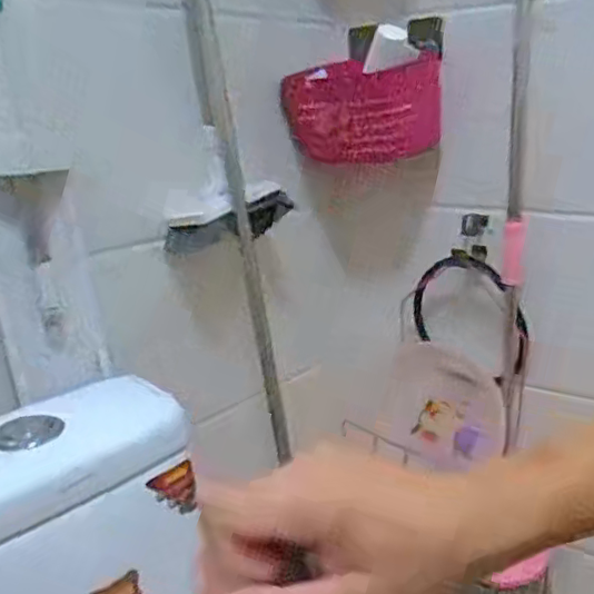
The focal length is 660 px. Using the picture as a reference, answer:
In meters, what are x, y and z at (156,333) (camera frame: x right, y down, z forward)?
(-0.215, 0.059, 1.054)

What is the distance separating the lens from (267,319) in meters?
1.11

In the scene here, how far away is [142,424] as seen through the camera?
0.77 meters

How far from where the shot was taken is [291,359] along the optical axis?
1.16 meters

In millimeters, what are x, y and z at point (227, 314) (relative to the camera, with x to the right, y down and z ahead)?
(-109, 30, 1080)

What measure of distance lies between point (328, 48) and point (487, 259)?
0.43 metres

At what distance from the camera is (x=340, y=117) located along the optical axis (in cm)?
107.5

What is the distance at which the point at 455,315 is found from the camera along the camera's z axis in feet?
3.72

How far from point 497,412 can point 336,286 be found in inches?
14.41

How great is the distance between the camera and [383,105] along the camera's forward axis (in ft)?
3.42

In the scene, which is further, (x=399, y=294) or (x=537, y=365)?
(x=399, y=294)

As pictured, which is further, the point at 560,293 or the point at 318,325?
the point at 318,325

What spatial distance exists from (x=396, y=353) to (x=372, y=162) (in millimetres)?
336

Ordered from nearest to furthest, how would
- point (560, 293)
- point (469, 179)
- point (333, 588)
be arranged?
point (333, 588) → point (560, 293) → point (469, 179)

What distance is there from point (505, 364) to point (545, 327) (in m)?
0.10

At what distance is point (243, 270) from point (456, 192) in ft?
1.25

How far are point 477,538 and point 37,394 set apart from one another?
65.0 centimetres

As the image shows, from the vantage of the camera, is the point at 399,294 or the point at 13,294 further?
the point at 399,294

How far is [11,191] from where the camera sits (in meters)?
0.82

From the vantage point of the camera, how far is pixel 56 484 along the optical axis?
70.3 cm

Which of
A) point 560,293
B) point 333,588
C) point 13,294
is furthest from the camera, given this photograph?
point 560,293

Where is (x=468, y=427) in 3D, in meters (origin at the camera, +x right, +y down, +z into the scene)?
(0.313, 0.238, 1.155)

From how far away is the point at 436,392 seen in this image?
117.6 cm
